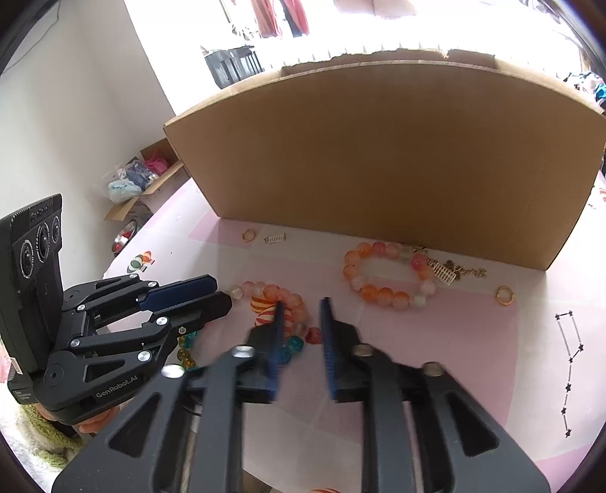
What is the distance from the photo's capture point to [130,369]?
2.90 inches

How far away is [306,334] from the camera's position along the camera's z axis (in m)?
0.127

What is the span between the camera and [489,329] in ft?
0.296

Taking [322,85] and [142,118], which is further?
[142,118]

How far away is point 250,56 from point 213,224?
145.3cm

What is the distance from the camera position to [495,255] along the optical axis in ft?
0.355

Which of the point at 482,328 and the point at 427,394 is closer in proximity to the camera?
the point at 427,394

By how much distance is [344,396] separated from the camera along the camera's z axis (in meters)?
0.065

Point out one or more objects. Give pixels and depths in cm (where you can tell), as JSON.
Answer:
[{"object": "cardboard box", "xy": [379, 159], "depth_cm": 10.2}, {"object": "small hoop", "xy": [249, 235]}, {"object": "gold chain charm", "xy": [449, 271]}, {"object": "tiny comb-shaped charm", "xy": [275, 239], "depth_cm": 18.7}, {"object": "orange bead bracelet", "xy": [386, 275]}, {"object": "gold ring", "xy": [505, 295]}]

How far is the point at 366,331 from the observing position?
117mm

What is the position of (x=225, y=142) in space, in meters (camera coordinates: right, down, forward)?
(-0.050, -0.072, 0.137)

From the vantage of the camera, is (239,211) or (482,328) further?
(239,211)

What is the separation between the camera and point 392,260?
141 mm

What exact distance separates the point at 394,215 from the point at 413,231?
17 millimetres

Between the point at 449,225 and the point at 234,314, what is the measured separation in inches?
5.80

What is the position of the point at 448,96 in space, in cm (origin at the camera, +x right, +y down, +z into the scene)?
(5.6, -5.9, 6.1)

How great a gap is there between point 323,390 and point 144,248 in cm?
27.8

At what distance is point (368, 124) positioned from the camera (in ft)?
0.292
